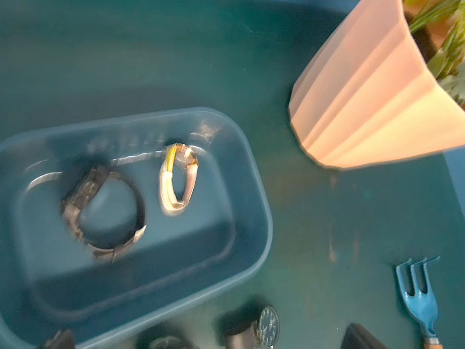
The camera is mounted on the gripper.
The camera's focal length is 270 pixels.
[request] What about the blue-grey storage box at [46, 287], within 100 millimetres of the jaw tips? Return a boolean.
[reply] false
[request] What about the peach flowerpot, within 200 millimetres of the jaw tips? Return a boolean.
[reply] false
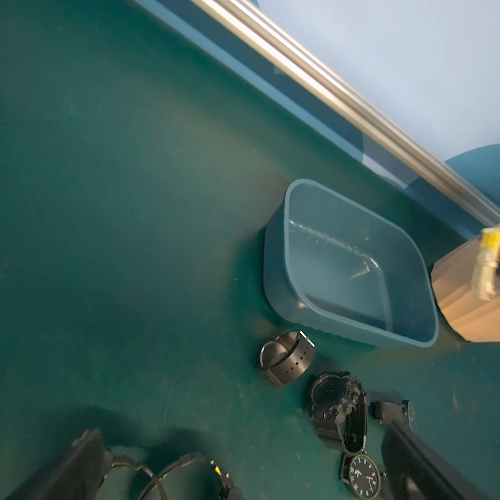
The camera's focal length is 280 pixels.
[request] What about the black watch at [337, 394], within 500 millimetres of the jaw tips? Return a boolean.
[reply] true
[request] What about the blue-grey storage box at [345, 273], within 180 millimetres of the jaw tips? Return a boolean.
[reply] false
